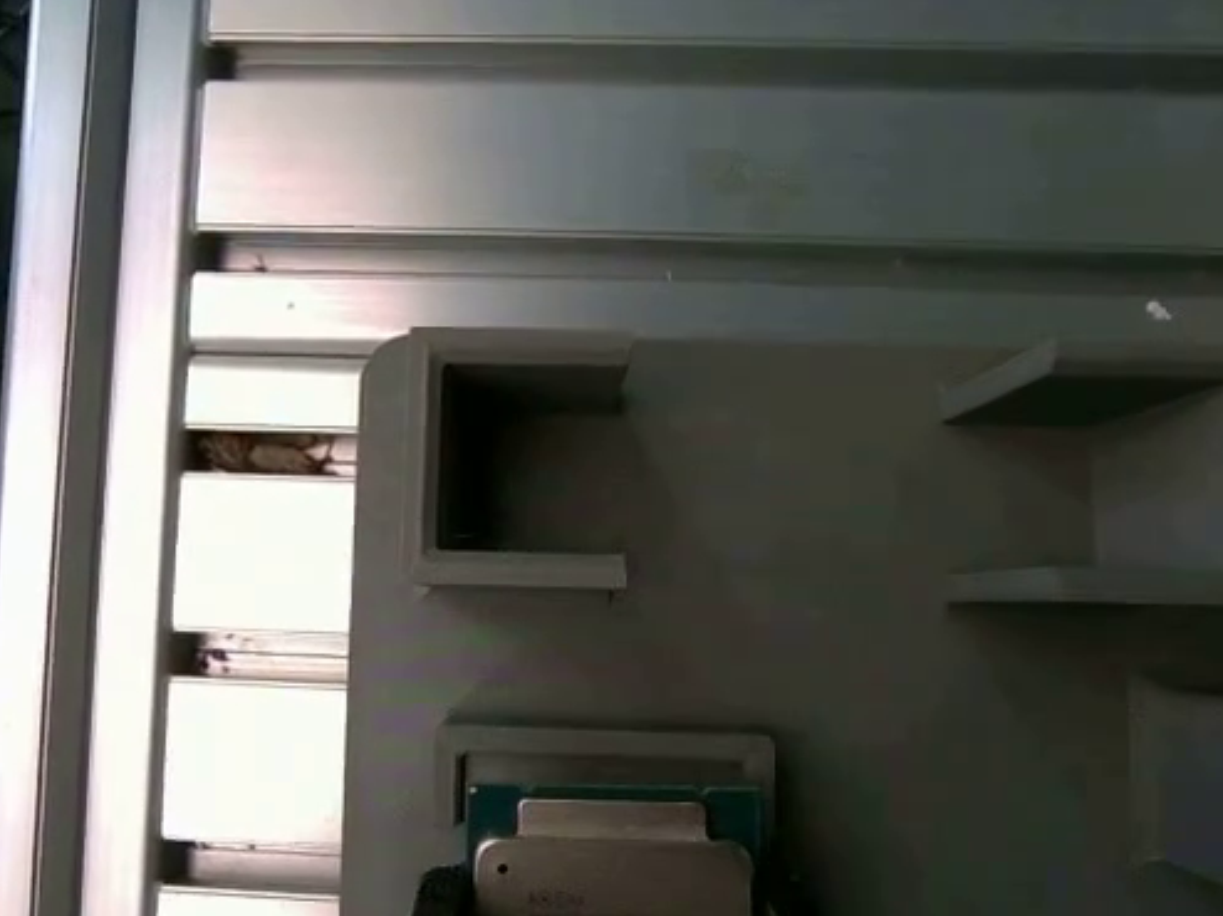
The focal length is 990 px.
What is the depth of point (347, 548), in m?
0.192
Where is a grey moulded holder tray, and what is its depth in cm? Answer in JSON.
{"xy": [501, 394], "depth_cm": 17.0}
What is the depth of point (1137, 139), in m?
0.187
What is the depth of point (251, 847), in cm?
19.2
